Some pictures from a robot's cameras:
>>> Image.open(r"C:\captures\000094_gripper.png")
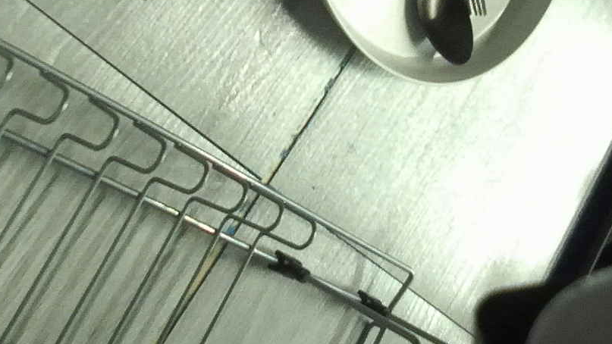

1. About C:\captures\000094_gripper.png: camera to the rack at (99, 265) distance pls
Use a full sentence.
The rack at (99, 265) is at a depth of 45.7 cm.
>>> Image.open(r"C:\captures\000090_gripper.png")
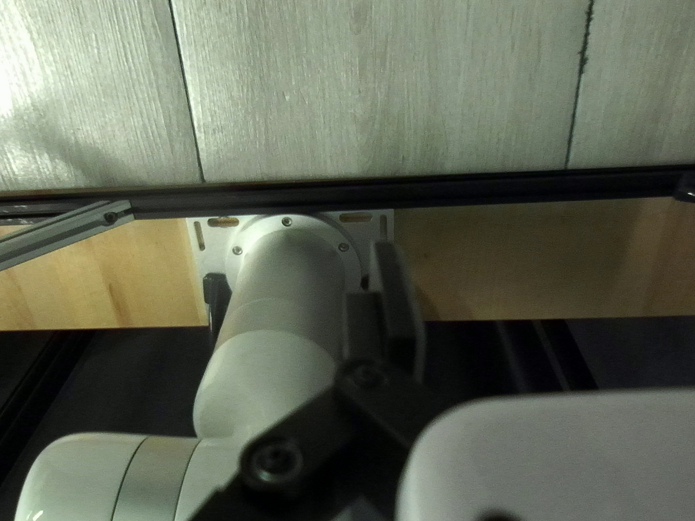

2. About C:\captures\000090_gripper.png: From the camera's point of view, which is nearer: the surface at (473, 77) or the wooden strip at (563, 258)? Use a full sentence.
Between the surface at (473, 77) and the wooden strip at (563, 258), the one that comes first in depth is the surface at (473, 77).
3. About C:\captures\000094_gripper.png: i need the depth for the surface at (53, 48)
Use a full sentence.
The range from the camera to the surface at (53, 48) is 41.3 cm.
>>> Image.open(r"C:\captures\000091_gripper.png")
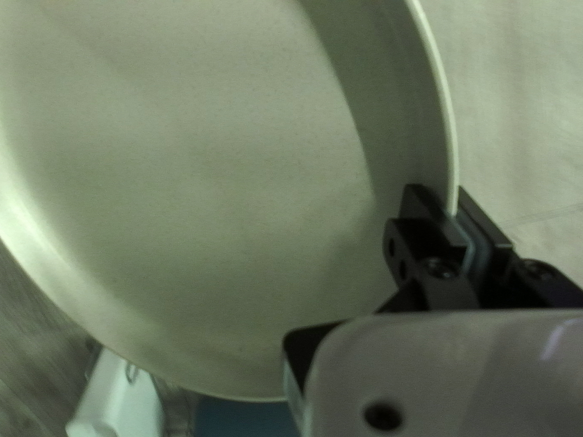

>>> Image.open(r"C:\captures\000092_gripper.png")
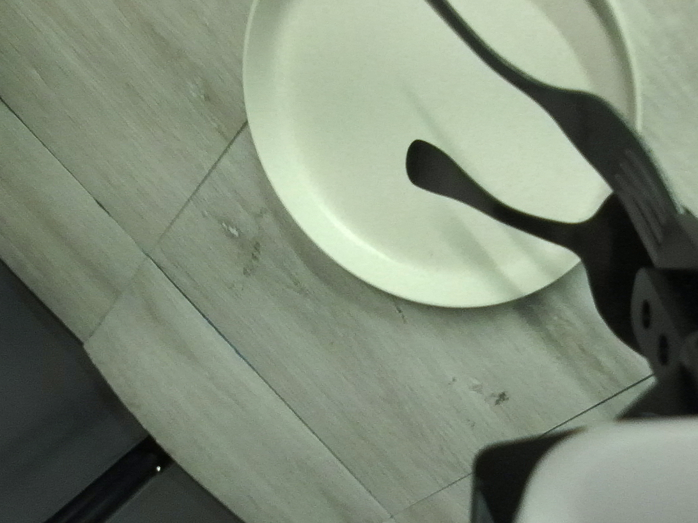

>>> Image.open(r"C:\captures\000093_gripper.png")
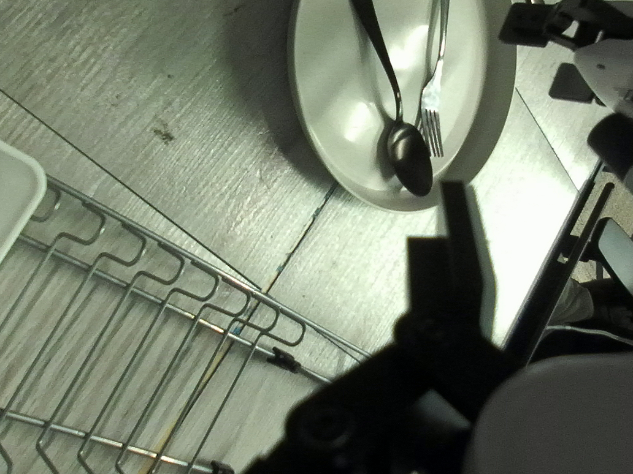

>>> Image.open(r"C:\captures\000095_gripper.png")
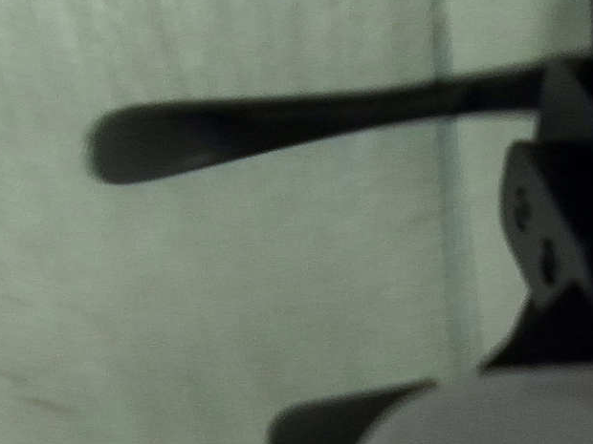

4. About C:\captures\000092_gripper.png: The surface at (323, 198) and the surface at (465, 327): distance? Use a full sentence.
The surface at (323, 198) and the surface at (465, 327) sit about 13.8 cm from each other.
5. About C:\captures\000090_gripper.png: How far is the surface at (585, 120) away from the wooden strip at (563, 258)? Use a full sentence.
The Euclidean distance from the surface at (585, 120) to the wooden strip at (563, 258) measures 12.8 cm.
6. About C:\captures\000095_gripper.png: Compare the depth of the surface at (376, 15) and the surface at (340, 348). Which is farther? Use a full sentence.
Looking at the surface at (376, 15) and the surface at (340, 348), the one further back is the surface at (340, 348).
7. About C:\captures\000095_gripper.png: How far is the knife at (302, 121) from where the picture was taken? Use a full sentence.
The camera is separated from the knife at (302, 121) by 30.1 cm.
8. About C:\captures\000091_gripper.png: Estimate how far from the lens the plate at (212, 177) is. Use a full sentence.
From the lens, the plate at (212, 177) is about 20.9 cm away.
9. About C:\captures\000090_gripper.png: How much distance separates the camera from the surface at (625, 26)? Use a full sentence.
The range from the camera to the surface at (625, 26) is 42.3 cm.
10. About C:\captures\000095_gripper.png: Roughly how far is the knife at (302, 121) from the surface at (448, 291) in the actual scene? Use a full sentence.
The knife at (302, 121) and the surface at (448, 291) sit about 8.9 cm from each other.
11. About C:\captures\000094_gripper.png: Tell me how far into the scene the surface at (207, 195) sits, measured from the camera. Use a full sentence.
The depth at the surface at (207, 195) is 48.6 cm.
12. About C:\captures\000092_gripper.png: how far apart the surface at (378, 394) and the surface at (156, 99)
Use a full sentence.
From the surface at (378, 394) to the surface at (156, 99) it is 28.6 cm.
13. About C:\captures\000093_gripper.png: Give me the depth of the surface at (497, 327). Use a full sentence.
In camera coordinates, the surface at (497, 327) has a depth of 70.1 cm.
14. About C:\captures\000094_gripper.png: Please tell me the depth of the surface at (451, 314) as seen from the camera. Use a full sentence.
Measured from the camera, the surface at (451, 314) is 64.2 cm away.
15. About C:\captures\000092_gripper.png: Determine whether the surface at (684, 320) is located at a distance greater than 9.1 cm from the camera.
Yes.
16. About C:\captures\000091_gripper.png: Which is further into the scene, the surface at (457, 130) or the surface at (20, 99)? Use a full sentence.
Comparing the surface at (20, 99) and the surface at (457, 130), the more distant object is the surface at (457, 130).
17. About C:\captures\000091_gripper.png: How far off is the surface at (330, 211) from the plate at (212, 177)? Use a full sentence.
Going straight from the plate at (212, 177) to the surface at (330, 211) covers 5.9 cm.
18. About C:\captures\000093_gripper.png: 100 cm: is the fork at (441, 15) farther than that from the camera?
No.
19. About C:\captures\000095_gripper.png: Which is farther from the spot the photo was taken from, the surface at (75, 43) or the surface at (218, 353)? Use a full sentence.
Depth comparison of the surface at (75, 43) and the surface at (218, 353): the farther is the surface at (218, 353).
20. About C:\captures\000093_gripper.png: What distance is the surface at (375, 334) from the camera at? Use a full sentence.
Looking through the camera, the surface at (375, 334) is about 58.6 cm away.
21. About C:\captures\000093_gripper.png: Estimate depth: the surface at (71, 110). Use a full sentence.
The z-distance from the camera to the surface at (71, 110) is 39.8 cm.
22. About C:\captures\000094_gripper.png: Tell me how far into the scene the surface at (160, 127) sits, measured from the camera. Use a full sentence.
As far as I can tell, the surface at (160, 127) is 45.1 cm from the camera.
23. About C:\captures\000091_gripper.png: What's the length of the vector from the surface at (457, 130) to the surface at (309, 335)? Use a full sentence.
The Euclidean distance from the surface at (457, 130) to the surface at (309, 335) measures 31.3 cm.
